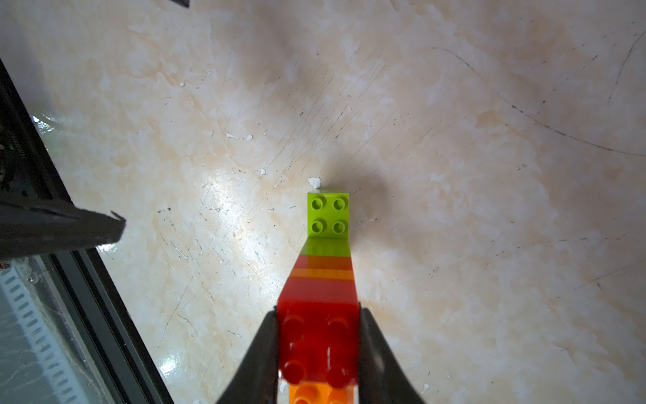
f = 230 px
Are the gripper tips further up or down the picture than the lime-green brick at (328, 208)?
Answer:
Down.
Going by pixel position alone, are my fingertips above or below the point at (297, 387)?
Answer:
Above.
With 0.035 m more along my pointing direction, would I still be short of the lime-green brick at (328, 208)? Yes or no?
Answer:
Yes.
